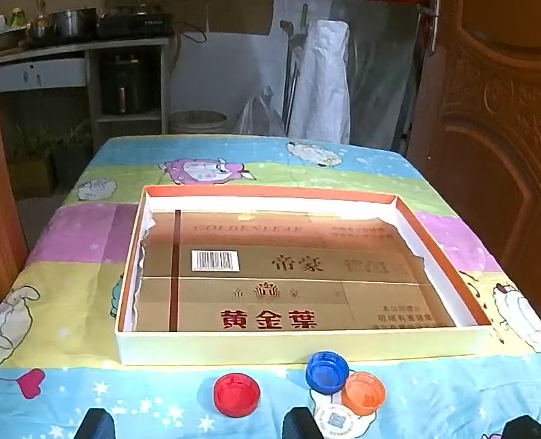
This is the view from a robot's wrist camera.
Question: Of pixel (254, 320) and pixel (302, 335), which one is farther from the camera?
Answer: Pixel (254, 320)

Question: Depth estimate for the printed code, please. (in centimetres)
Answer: 23.6 cm

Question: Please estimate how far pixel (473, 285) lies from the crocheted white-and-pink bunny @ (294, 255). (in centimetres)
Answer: Not in the image

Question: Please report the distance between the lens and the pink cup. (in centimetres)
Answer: Pink cup not found

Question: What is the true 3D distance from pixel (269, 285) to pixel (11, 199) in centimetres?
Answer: 25.9 cm

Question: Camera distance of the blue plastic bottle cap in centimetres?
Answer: 27.5 cm

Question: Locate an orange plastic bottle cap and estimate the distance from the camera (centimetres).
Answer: (363, 391), 26.2 cm

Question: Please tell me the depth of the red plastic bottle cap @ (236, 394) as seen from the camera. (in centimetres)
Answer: 25.1 cm

